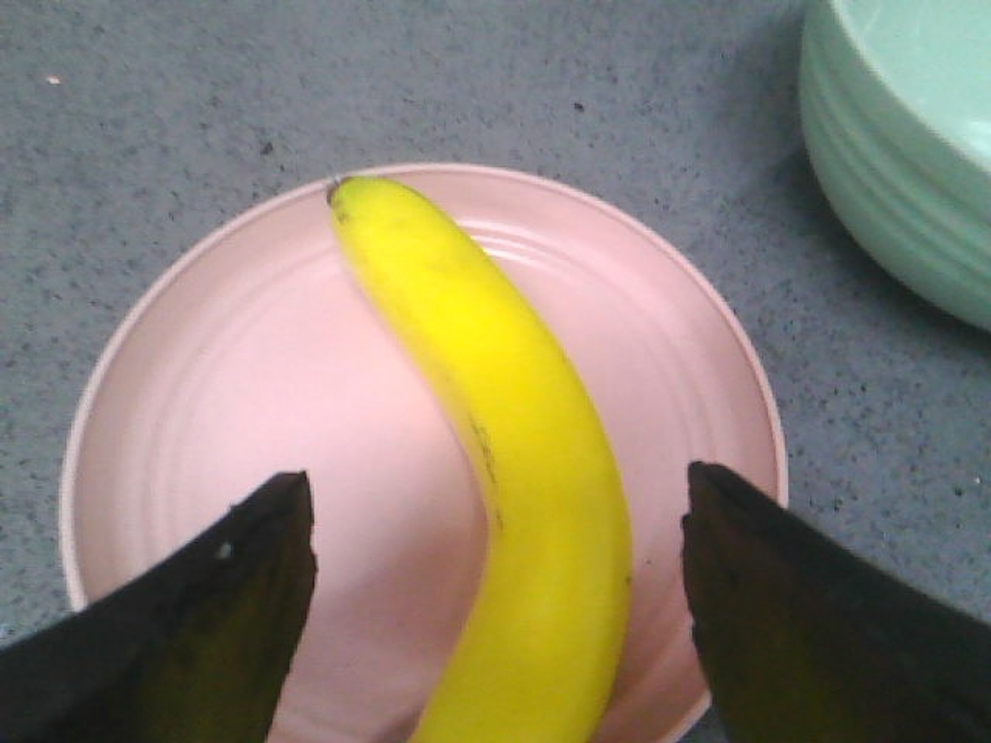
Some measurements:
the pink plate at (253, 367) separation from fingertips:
14.8 cm
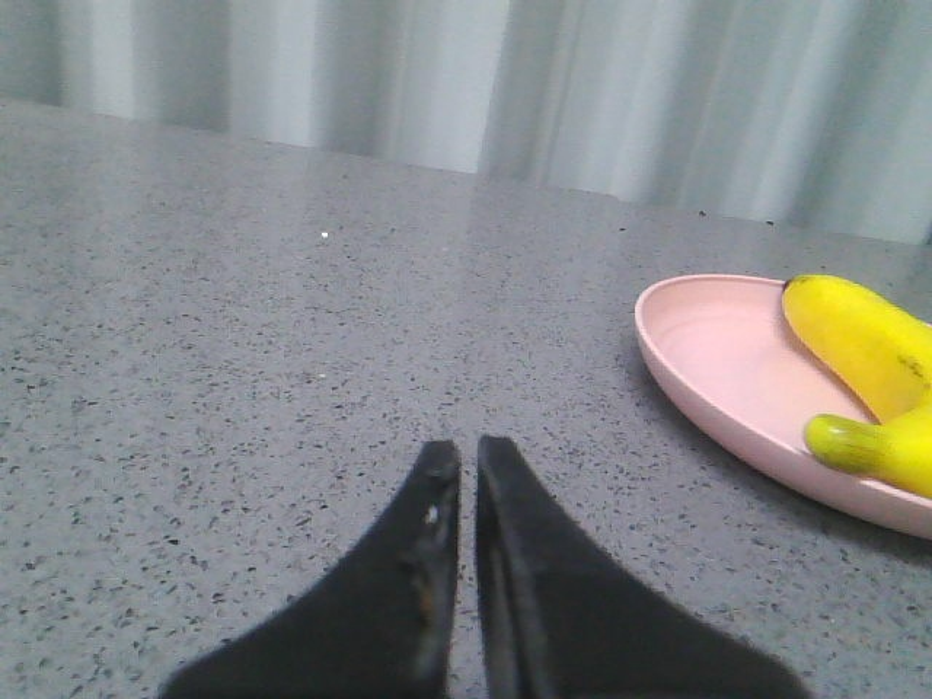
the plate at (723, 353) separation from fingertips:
27.9 cm
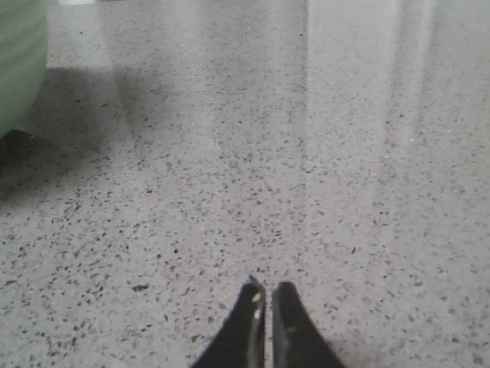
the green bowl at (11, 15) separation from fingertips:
18.7 cm
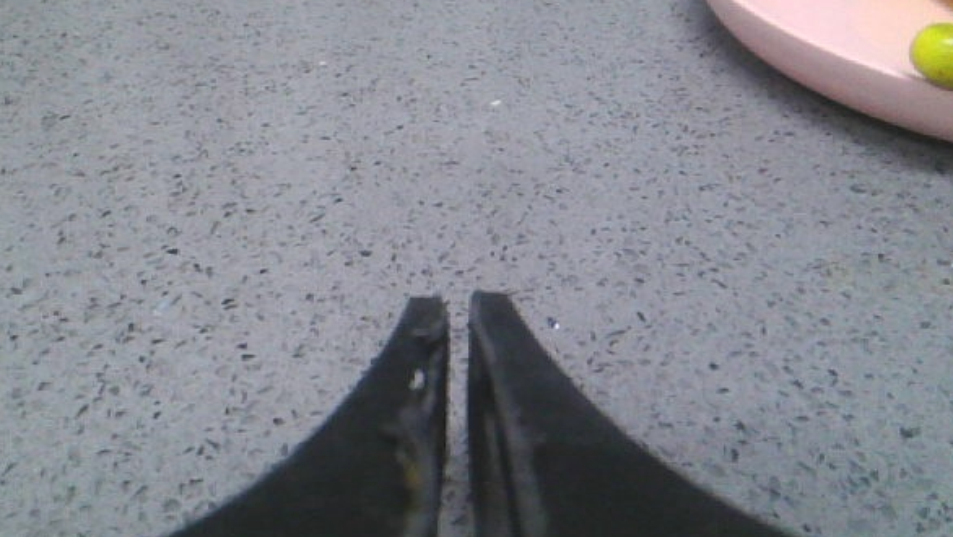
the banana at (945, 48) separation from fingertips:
16.5 cm
